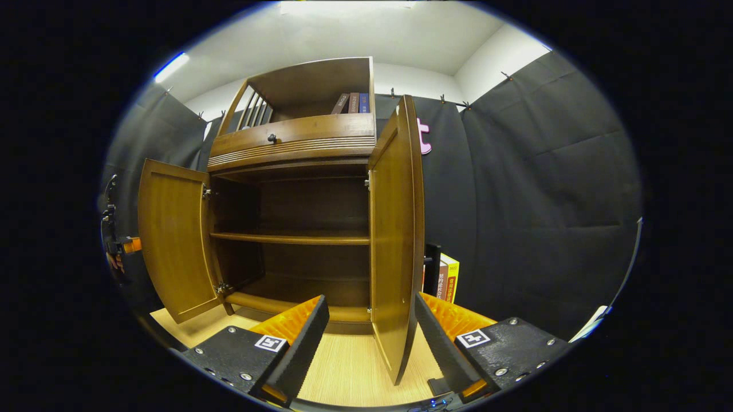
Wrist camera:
Input: Give me the range from the camera to the spot at pixel (x=481, y=238). [m] Round it. Just the number.
Output: 1.00
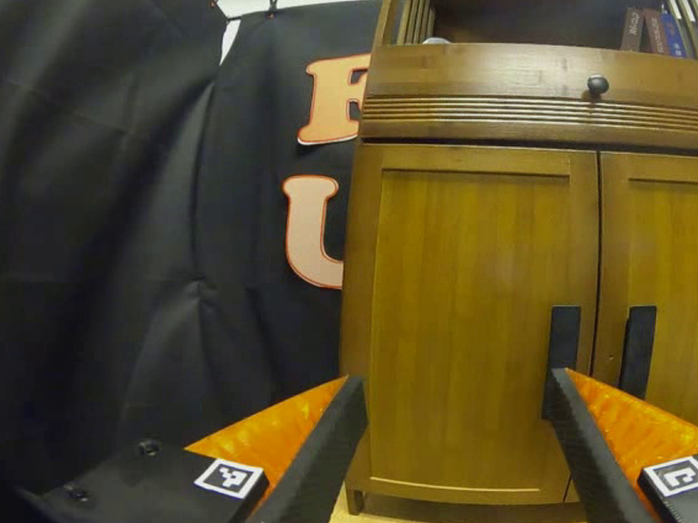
Input: Give me the range from the camera to the spot at pixel (x=349, y=175). [m] Round it. Just the number.
Output: 0.97
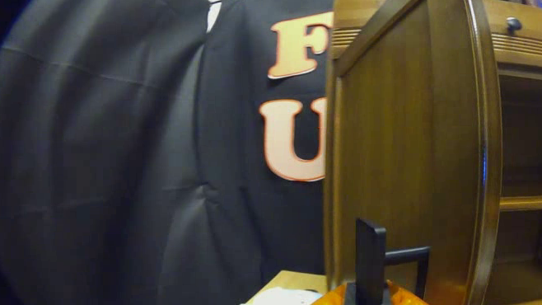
Input: Give me the range from the camera to the spot at pixel (x=231, y=35). [m] Round it. Just the number.
Output: 1.06
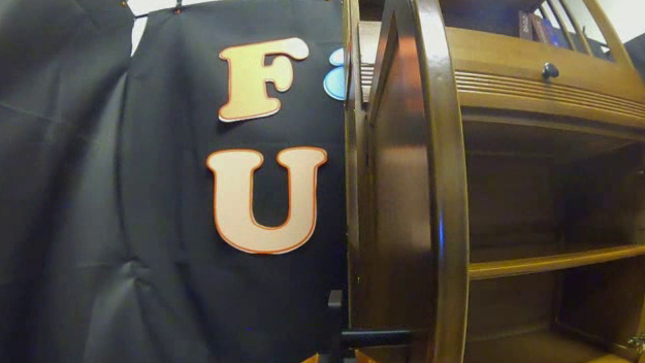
Input: Give me the range from the camera to the spot at pixel (x=473, y=119). [m] Round it. Just the number.
Output: 0.39
